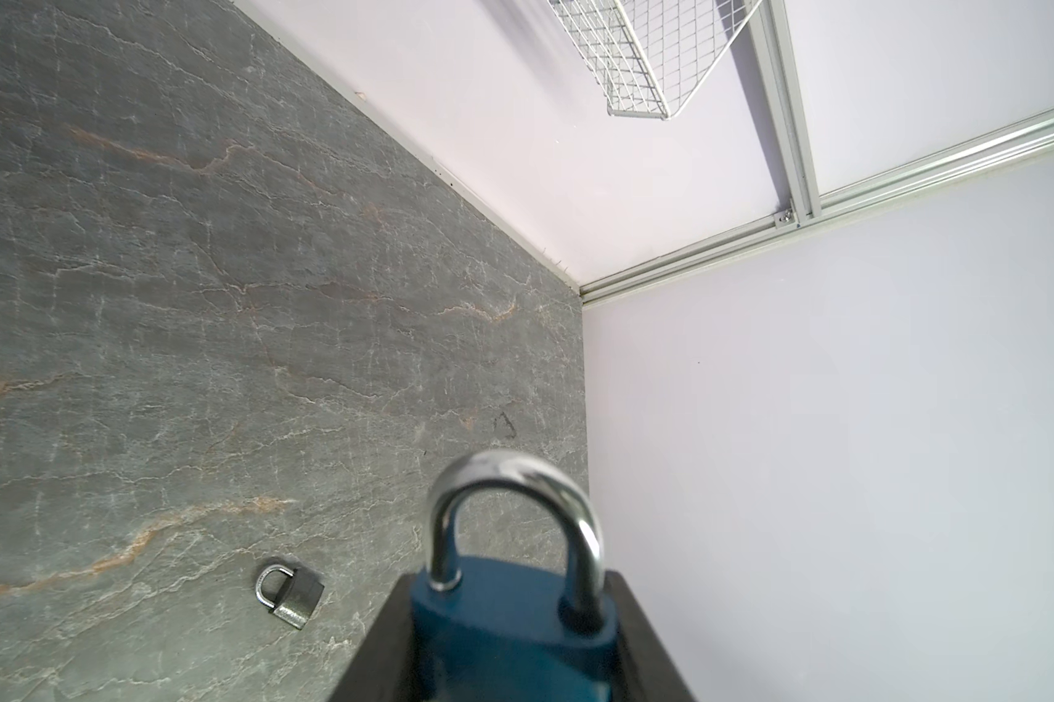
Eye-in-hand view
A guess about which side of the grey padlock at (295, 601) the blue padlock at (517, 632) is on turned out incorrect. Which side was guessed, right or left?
Left
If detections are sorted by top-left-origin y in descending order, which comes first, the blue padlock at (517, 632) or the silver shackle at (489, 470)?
The blue padlock
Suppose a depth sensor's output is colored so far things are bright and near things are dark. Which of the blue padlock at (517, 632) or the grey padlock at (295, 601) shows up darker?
The blue padlock
